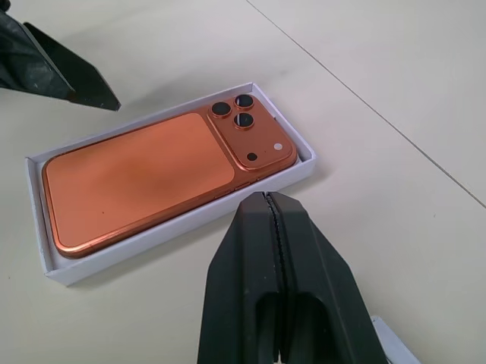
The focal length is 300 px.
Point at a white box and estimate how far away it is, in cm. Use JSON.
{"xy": [66, 271], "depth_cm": 15.9}
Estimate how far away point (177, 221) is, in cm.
17.4
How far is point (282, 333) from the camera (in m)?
0.063
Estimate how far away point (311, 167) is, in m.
0.209
